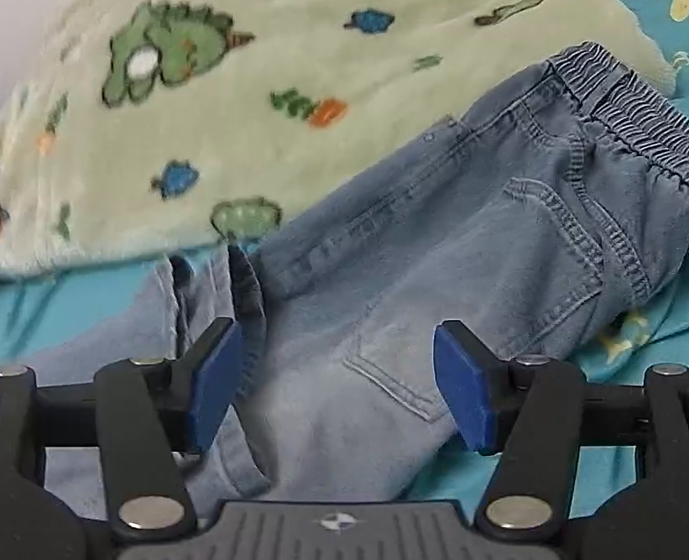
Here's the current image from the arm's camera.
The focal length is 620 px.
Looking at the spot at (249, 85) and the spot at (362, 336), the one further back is the spot at (249, 85).
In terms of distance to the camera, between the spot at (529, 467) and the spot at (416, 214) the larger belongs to the spot at (416, 214).
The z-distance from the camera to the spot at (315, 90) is 23.5 inches.
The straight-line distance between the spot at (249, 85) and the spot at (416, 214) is 11.2 inches.
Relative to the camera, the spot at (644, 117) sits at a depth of 14.3 inches.
